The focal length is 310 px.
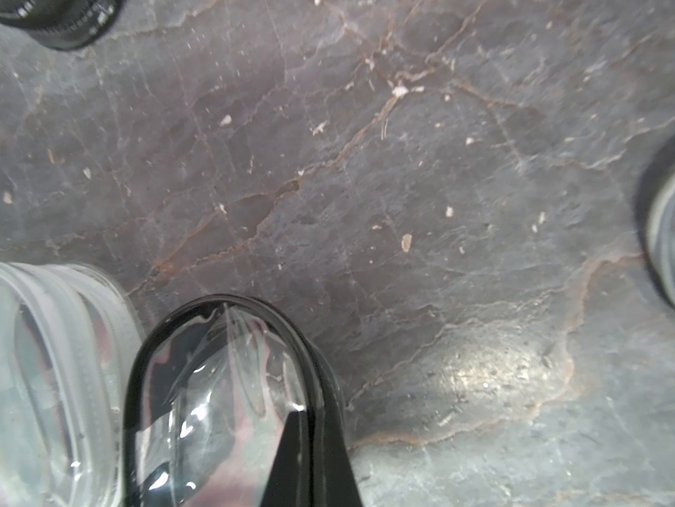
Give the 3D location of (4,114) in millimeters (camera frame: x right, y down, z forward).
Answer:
(-164, -64, 136)

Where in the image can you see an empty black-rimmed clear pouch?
(216, 398)

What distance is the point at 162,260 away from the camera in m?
0.133

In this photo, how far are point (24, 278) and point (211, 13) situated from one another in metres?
0.123

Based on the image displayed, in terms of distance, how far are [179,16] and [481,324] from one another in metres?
0.174

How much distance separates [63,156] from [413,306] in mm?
172

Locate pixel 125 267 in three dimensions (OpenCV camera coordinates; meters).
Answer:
(-0.099, 0.006, 0.134)

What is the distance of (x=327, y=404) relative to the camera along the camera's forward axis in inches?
3.70

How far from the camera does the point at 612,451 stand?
12.4cm

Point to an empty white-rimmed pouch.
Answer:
(13, 394)

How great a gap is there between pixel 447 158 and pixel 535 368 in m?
0.081

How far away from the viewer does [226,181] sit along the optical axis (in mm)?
130

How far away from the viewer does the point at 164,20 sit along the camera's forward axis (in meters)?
0.130

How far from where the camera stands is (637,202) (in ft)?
0.397

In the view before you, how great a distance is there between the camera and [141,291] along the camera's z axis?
0.441 feet

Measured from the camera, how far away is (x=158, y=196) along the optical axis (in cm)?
13.2
